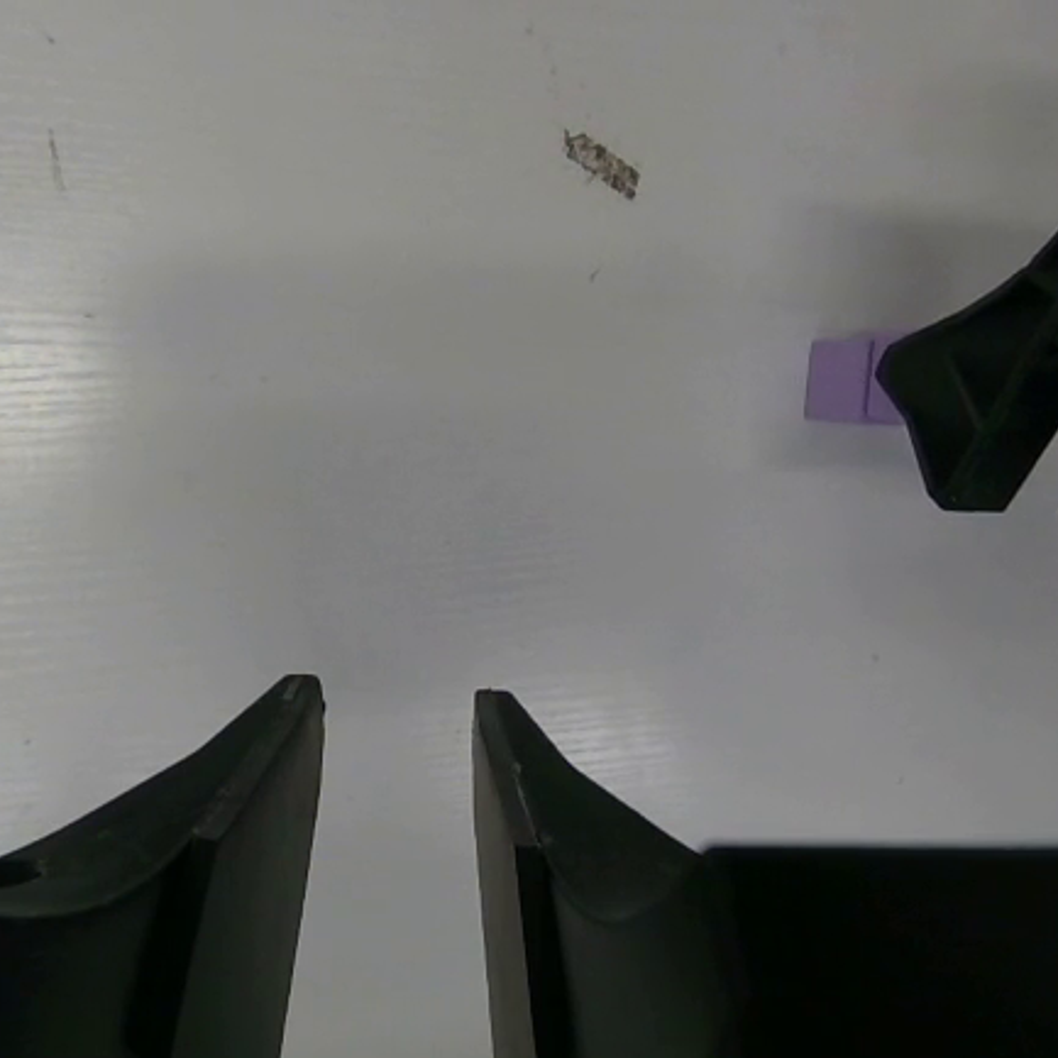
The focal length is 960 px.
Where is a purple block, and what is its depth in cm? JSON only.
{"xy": [846, 392], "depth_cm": 34.7}
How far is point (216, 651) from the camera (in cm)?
32.3
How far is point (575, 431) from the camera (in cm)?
34.3
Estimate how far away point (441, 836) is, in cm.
36.3
